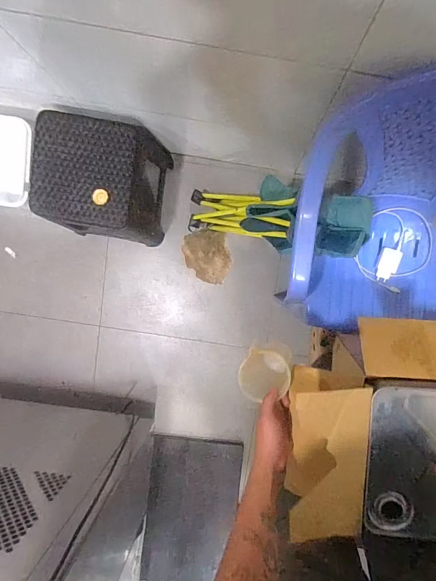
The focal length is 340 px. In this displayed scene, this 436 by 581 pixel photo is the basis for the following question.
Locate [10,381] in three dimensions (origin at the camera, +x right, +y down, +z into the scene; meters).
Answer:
(-0.740, 0.332, 1.269)

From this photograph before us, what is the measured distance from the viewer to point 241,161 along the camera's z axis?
1162 mm

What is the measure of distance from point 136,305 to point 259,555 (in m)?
0.91

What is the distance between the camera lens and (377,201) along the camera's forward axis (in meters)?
0.81

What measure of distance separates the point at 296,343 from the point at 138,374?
0.57 meters

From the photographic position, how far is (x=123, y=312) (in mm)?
1223

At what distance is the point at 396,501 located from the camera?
488mm

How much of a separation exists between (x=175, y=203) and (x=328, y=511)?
966mm

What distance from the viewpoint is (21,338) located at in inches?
50.80

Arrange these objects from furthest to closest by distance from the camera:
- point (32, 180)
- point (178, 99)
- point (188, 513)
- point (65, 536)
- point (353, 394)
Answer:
1. point (188, 513)
2. point (178, 99)
3. point (32, 180)
4. point (65, 536)
5. point (353, 394)

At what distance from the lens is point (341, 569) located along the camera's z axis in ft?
1.68

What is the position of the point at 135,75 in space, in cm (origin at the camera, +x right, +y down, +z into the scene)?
(-21.3, -56.4, 96.4)

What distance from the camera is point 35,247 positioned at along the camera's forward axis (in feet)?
4.15

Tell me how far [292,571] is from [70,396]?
0.99 metres

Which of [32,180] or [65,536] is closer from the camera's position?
[65,536]

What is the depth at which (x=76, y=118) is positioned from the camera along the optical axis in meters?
0.93

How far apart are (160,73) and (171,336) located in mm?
779

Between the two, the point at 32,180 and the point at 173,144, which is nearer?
the point at 32,180

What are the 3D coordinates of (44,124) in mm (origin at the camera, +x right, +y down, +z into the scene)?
(-431, -412, 925)

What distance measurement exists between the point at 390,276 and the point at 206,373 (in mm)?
686

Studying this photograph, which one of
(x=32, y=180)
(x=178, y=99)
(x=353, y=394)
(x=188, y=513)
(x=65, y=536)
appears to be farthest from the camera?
(x=188, y=513)

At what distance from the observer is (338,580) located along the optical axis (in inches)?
19.57
